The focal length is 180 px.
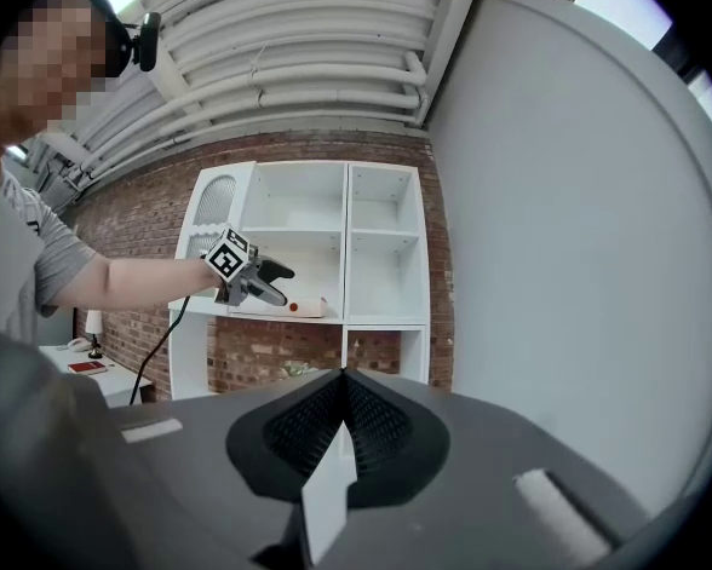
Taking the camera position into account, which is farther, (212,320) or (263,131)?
(263,131)

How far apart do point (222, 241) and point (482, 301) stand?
0.92 meters

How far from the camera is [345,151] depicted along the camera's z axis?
101.4cm

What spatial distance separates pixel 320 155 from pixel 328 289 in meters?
0.87

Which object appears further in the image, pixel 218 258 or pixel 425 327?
pixel 425 327

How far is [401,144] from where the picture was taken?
3.474 feet

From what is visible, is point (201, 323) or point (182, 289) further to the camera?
point (201, 323)

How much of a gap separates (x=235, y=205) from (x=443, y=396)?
31.51 inches

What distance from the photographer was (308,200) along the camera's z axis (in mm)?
859

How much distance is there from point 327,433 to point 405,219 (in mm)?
832

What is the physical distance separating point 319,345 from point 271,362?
25.6 centimetres

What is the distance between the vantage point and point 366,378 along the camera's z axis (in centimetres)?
9.8

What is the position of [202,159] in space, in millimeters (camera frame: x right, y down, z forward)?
(-1147, -951, 944)

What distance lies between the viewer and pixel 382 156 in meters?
1.03

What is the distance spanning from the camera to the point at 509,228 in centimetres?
55.8

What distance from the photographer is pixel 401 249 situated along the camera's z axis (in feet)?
2.62

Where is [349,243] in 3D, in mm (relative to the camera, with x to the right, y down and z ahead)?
(-23, -144, 625)

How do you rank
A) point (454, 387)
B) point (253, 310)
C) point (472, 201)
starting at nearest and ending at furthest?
point (253, 310)
point (472, 201)
point (454, 387)

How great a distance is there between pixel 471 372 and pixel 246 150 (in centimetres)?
188.6

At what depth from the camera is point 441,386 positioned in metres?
0.87

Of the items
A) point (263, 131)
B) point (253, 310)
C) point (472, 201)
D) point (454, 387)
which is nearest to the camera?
point (253, 310)

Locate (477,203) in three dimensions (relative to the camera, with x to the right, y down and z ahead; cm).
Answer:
(56.8, -37.2, 72.2)

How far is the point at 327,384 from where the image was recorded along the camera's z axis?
9.7 centimetres
